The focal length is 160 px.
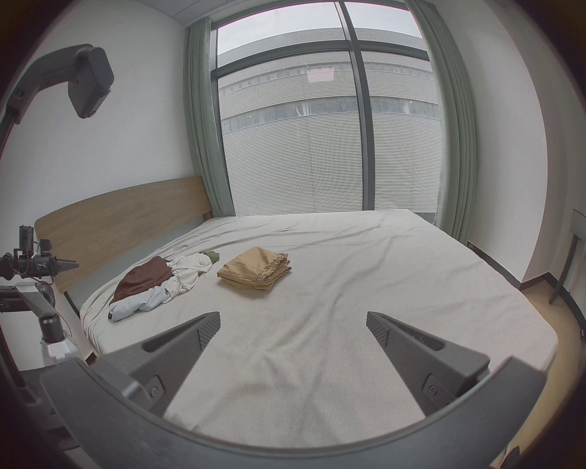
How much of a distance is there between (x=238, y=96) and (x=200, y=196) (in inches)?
43.19

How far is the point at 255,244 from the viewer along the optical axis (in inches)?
33.95

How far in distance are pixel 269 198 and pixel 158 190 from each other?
100.3cm

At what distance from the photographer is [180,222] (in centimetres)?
120.5

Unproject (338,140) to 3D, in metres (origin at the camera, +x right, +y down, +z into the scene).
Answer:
(0.418, -0.855, 1.271)

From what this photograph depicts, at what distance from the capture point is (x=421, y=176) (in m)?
1.112

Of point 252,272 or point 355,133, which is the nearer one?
point 252,272

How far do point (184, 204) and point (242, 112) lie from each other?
1.061 meters

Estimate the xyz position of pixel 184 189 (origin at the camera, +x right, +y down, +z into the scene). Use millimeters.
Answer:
(-990, -422, 1249)

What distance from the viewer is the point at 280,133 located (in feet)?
4.358

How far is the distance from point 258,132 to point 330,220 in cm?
109.3

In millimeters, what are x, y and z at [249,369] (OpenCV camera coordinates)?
(-93, 289, 270)

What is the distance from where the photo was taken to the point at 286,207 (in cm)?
156.3

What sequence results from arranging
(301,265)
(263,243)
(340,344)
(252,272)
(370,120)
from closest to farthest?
(340,344), (252,272), (301,265), (263,243), (370,120)

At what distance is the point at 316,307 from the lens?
420 mm

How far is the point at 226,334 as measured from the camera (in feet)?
1.181

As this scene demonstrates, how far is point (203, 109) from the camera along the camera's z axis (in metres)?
1.142

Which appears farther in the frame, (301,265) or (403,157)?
(403,157)

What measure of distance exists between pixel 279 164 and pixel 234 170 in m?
0.486

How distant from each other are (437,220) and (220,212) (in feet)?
7.016

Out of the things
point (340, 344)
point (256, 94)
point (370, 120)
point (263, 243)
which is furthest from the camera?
point (256, 94)

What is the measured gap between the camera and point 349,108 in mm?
1144
